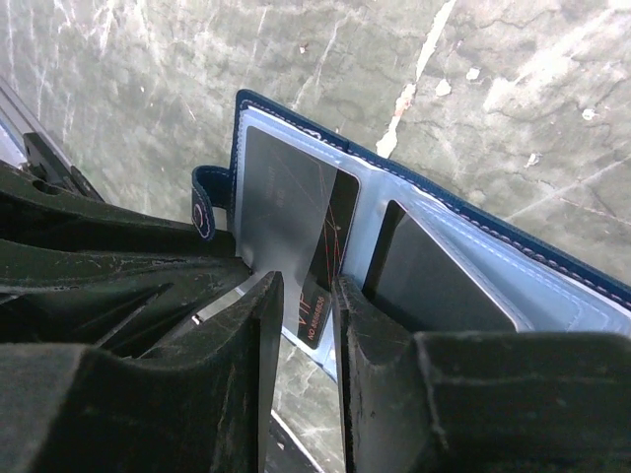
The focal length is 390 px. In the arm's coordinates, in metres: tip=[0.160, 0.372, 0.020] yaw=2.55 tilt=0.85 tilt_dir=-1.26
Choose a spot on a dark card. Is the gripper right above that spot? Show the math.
Dark card: at (329, 236)
Going straight down, the gripper lands at: (321, 274)
Gap right in the picture ~ 0.004 m
Gap up in the picture ~ 0.017 m
Picture right, in the arm's axes = (cos(yaw), sin(yaw)) = (cos(2.55), sin(2.55)) = (-0.830, 0.558)
Picture up, in the arm's axes = (-sin(yaw), cos(yaw)) = (-0.558, -0.830)
Move = gap right * picture right + gap up * picture up = 0.004 * (-0.830, 0.558) + 0.017 * (-0.558, -0.830) = (-0.013, -0.012) m
New position = tip + move = (0.160, 0.372) + (-0.013, -0.012) = (0.147, 0.360) m
Distance to move = sqrt((-0.013)**2 + (-0.012)**2) = 0.018 m
Lined up (within 0.02 m)? 0.018 < 0.02, so yes
